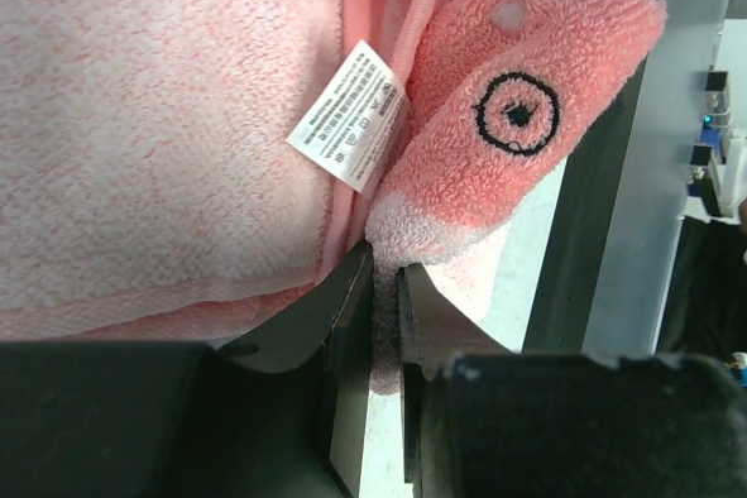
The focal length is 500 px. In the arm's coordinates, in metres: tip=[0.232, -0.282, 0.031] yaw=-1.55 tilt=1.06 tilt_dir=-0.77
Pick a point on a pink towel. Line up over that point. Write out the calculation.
Pink towel: pixel (178, 25)
Where the gripper would land: (350, 248)
Offset right in the picture ≈ -0.053 m
Offset up in the picture ≈ 0.063 m
Picture right, in the arm's axes = (cos(yaw), sin(yaw)) = (cos(-1.55), sin(-1.55)) = (0.021, -1.000)
Picture up, in the arm's axes = (-sin(yaw), cos(yaw)) = (1.000, 0.021)
Move = offset right * picture right + offset up * picture up = -0.053 * (0.021, -1.000) + 0.063 * (1.000, 0.021) = (0.062, 0.054) m
Target = tip + move = (0.232, -0.282) + (0.062, 0.054) = (0.294, -0.228) m
Length of the move = sqrt(0.062^2 + 0.054^2) = 0.082 m
Lined up before moving (within 0.02 m)? 0.082 >= 0.02, so no
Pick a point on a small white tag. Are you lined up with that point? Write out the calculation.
Small white tag: pixel (352, 125)
Where the gripper would land: (350, 248)
Offset right in the picture ≈ -0.016 m
Offset up in the picture ≈ 0.041 m
Picture right, in the arm's axes = (cos(yaw), sin(yaw)) = (cos(-1.55), sin(-1.55)) = (0.021, -1.000)
Picture up, in the arm's axes = (-sin(yaw), cos(yaw)) = (1.000, 0.021)
Move = offset right * picture right + offset up * picture up = -0.016 * (0.021, -1.000) + 0.041 * (1.000, 0.021) = (0.041, 0.017) m
Target = tip + move = (0.232, -0.282) + (0.041, 0.017) = (0.273, -0.265) m
Length of the move = sqrt(0.041^2 + 0.017^2) = 0.044 m
Lined up (within 0.02 m)? 0.044 >= 0.02, so no
